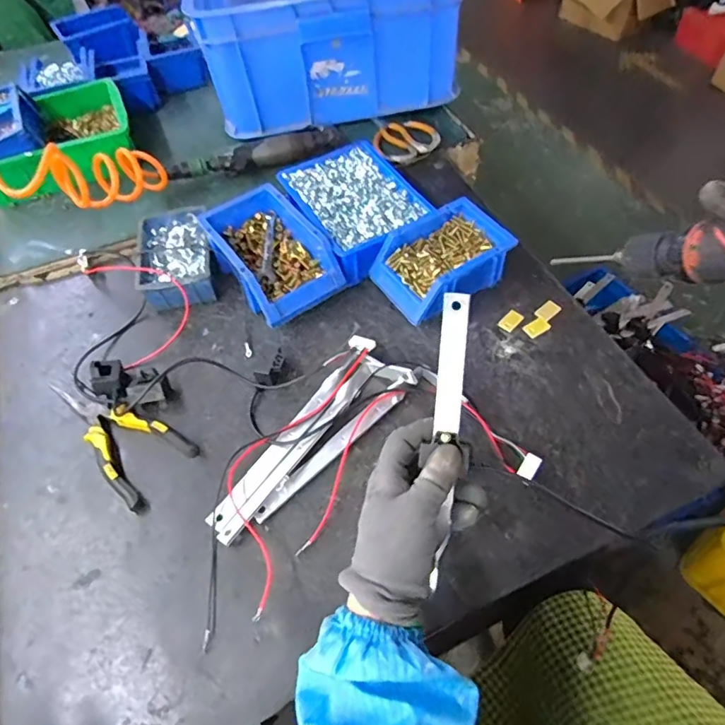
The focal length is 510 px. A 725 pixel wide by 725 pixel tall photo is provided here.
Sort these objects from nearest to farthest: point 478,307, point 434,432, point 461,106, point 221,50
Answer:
point 434,432 < point 478,307 < point 221,50 < point 461,106

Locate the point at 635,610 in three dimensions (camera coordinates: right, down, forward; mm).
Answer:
(581, 528, 1086)

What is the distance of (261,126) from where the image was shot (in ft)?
2.82

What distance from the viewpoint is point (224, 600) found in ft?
1.54

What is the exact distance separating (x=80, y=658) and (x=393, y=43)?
0.87 m

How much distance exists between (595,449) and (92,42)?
1.15 metres

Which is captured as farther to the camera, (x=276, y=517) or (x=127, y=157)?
(x=127, y=157)

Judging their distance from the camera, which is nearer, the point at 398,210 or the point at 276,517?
the point at 276,517

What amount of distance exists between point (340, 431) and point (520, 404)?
20.0cm

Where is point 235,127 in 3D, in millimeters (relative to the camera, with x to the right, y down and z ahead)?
(-216, -401, 871)

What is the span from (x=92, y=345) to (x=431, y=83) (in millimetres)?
664

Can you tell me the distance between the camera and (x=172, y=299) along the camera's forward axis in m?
0.66

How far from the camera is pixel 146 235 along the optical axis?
27.47 inches

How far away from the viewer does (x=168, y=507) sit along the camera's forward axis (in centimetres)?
52.1

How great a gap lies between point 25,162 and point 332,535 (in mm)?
703

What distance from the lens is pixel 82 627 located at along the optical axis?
1.508ft

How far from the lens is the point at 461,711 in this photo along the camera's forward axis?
1.091ft

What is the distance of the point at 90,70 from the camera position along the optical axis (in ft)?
3.01

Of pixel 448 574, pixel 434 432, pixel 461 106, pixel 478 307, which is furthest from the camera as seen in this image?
pixel 461 106

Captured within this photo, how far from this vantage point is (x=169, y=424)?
1.895 feet

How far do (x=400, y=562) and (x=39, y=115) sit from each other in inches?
36.14

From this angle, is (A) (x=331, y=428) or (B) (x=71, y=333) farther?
(B) (x=71, y=333)

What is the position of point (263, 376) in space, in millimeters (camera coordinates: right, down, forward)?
(-114, 16, 590)
